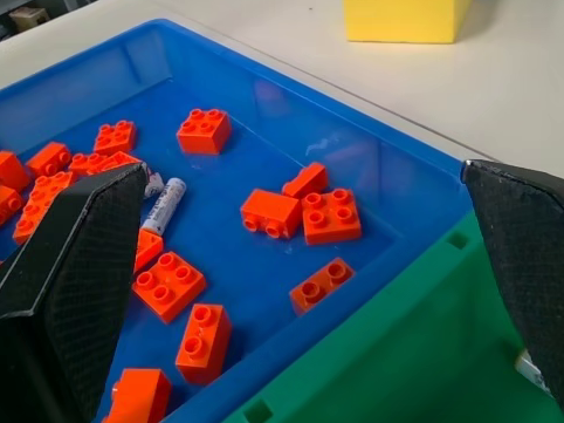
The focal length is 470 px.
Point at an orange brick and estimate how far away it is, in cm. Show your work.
Position in the image: (307, 294)
Opposite edges: (293, 305), (346, 265)
Span in pixels = √((346 − 293)² + (305 − 265)²) = 66 px
True span ≈ 3.2 cm
Distance = focal length × true span / span in pixels = 470 × 3.2 / 66 = 22.8 cm
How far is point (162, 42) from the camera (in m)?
0.448
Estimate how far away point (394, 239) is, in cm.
24.1
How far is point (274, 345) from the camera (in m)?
0.155
